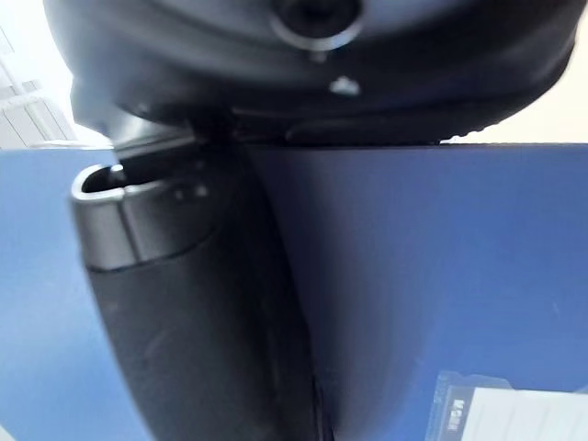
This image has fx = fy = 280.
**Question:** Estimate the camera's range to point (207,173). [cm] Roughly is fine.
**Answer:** 6 cm

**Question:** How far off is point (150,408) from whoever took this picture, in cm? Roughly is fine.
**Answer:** 7 cm

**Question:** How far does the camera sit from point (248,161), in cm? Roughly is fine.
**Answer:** 8 cm

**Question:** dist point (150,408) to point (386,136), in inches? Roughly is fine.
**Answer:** 4 in

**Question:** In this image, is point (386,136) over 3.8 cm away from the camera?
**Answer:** yes

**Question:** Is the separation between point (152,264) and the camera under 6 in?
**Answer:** yes

